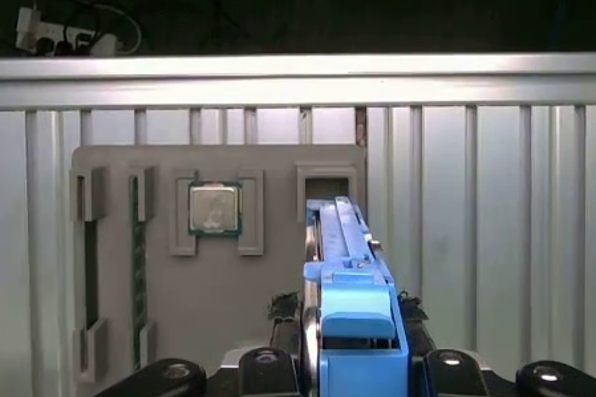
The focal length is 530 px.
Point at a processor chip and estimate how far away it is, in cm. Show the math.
Location: (215, 201)
Endpoints: (214, 182), (214, 234)
Apparent span = 234 - 182 = 52 px
Physical span ≈ 3.5 cm
Distance = focal length × physical span / apparent span = 530 × 3.5 / 52 = 35.7 cm
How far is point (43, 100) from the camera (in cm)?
37.6
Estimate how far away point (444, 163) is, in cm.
37.7
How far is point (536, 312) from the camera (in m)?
0.380
